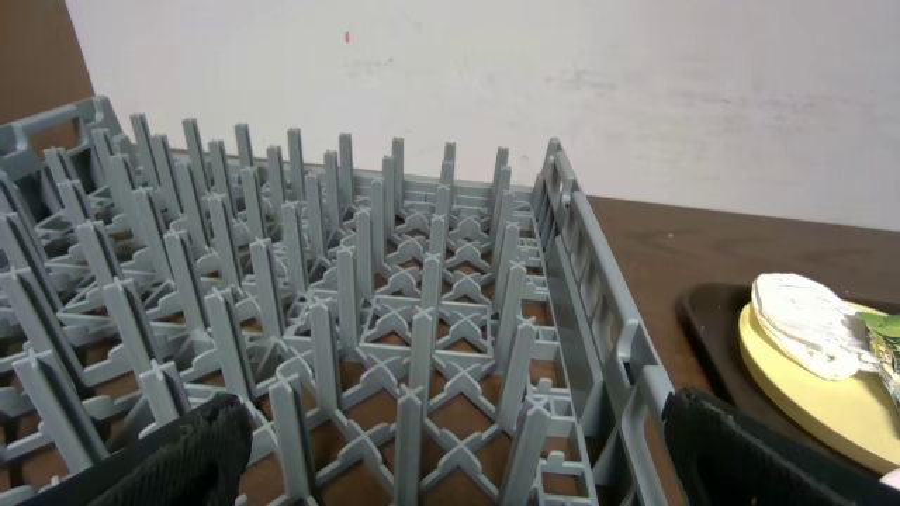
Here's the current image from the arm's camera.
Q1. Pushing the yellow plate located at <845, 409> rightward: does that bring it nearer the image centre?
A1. No

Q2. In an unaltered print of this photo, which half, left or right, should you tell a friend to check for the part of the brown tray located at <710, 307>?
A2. Right

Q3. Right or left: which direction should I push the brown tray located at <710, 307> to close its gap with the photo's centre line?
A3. Left

